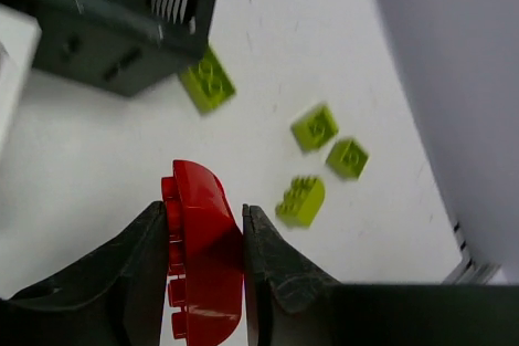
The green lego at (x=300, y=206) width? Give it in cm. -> I'd estimate 3.5 cm.
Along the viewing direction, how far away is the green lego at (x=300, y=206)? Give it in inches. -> Somewhere near 15.7 in.
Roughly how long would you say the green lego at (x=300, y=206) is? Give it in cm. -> That's around 5.4 cm.
